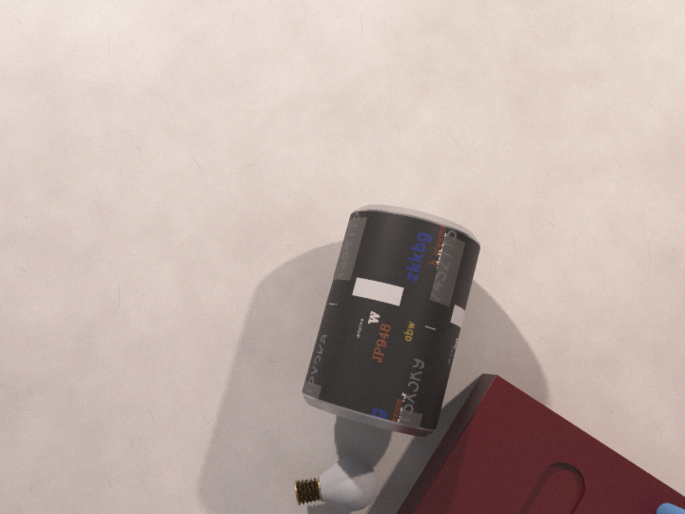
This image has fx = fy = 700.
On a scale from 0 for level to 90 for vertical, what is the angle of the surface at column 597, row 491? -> About 0°
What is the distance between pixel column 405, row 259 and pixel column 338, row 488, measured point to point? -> About 5.2 inches
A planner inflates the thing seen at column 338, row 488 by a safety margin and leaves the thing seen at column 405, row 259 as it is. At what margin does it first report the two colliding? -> About 0.9 inches
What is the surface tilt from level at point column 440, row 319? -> About 37°
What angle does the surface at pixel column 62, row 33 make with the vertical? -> About 90°
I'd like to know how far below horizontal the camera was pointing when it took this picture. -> About 82°
